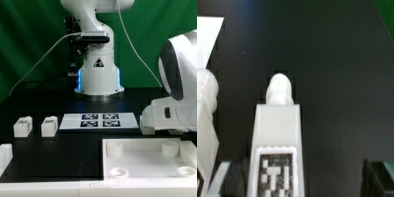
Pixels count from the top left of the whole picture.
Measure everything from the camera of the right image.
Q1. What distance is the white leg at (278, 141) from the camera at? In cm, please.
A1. Roughly 8.4 cm

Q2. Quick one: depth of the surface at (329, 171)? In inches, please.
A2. Roughly 4.4 in

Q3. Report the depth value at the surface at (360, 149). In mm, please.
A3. Roughly 121 mm

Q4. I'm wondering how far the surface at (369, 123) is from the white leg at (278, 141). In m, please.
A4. Roughly 0.094 m

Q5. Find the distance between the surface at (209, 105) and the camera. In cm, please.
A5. Roughly 10.6 cm

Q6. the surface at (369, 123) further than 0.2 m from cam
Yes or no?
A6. No

